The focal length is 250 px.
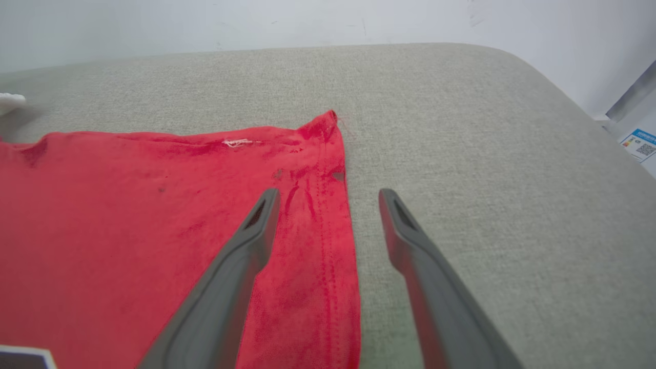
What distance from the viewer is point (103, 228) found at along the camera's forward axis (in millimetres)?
143

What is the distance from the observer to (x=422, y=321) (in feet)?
0.225

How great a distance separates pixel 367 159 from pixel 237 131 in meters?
0.099

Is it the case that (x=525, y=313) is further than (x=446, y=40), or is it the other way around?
(x=446, y=40)

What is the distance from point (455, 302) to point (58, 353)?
0.563 ft

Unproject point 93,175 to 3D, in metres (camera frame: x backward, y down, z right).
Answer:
(-0.163, -0.005, -0.157)

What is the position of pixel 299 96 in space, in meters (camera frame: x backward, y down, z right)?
(-0.237, -0.081, -0.026)

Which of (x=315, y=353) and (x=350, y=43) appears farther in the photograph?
(x=350, y=43)

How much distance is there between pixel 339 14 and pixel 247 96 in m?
0.314

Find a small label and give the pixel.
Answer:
(638, 144)

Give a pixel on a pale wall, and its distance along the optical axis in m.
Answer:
(307,20), 0.444 m

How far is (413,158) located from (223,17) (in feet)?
1.439

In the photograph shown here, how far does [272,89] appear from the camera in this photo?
0.245 meters

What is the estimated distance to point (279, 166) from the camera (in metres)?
0.170

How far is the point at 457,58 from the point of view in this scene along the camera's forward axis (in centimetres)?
29.5

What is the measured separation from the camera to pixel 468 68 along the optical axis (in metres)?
0.277

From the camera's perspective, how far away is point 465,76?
0.266 meters

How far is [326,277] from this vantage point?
5.10 inches

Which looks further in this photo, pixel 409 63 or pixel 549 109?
pixel 409 63
